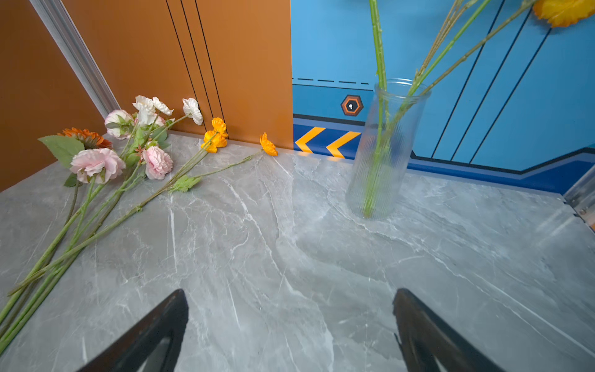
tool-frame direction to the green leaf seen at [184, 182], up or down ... down
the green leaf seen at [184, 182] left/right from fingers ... left 21.8 centimeters
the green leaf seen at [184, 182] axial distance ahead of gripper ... 33.2 centimeters
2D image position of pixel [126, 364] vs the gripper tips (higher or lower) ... lower
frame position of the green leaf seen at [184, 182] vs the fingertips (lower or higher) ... higher
